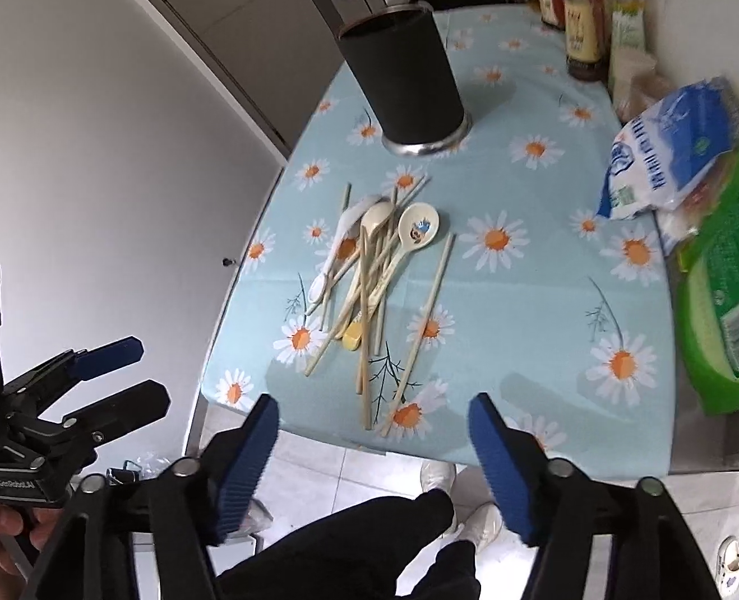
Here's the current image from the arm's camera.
How far is the point at x=102, y=202 from me, looking through this camera? Measure in millimetres. Number only.

1024

How far are the upright black cylindrical holder seen at x=405, y=83 and the point at x=102, y=202 from each other? Measure in millimetres. Number only.

1323

In this photo, does the upright black cylindrical holder seen at x=405, y=83 lie less than 100mm from the point the shot was taken from?

No

What's the depth of the point at x=537, y=581 in this frame? Measure in millimetres. Number only.

41

How far from the point at x=149, y=338 is the point at x=530, y=109? Measure in millimetres. Number only.

1557

the camera and the point at x=271, y=117 less than 780mm apart?

No

